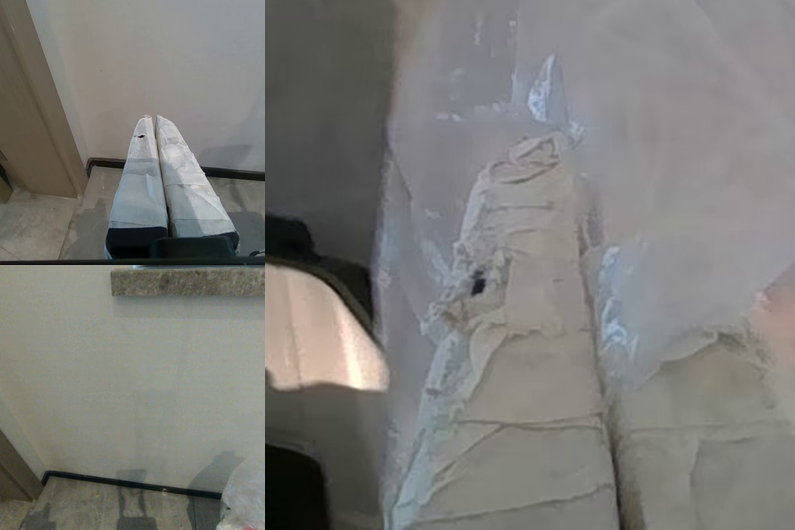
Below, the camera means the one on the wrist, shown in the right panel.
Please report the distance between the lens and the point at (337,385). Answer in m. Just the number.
0.511
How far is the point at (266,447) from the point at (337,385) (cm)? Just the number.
5.6
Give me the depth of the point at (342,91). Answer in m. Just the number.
0.770
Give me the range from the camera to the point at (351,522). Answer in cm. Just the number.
52.0
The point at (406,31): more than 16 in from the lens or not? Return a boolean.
True
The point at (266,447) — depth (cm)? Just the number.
52.2
